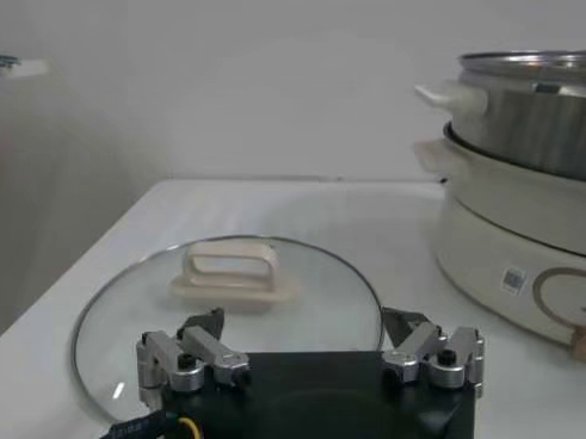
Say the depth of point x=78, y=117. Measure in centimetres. Looks like 66.7 centimetres.
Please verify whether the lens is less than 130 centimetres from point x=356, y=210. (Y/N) Y.
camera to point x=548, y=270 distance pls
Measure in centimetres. The depth is 31.0 centimetres.
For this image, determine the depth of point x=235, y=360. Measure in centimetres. About 14.9 centimetres.
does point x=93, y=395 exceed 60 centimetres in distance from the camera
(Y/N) N.
